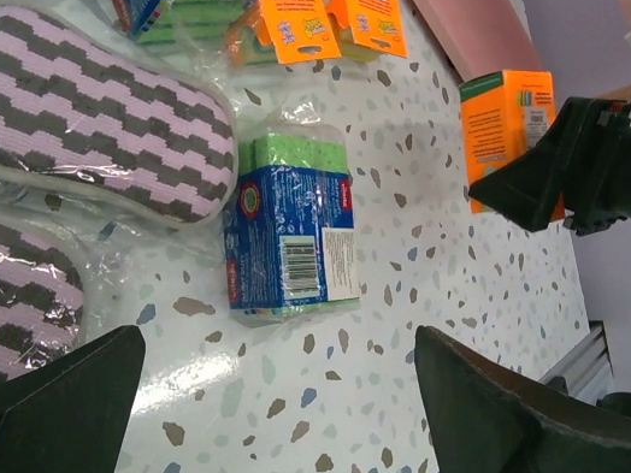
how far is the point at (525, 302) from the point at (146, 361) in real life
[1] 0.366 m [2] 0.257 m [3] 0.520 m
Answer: [3]
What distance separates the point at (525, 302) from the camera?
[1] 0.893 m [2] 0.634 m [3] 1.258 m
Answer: [2]
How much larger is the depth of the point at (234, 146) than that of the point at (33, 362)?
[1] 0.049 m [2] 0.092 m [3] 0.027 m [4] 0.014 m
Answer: [2]
